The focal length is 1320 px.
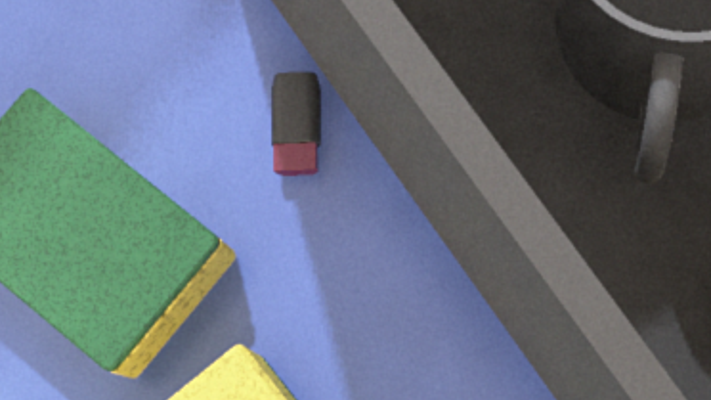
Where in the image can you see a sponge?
(79, 236)

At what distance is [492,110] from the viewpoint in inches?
20.62

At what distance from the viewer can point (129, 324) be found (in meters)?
0.49

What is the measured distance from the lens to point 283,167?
52.2cm

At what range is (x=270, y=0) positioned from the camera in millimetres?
550

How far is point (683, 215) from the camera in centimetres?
50.4

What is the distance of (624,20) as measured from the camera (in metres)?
0.43

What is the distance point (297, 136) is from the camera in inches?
20.58
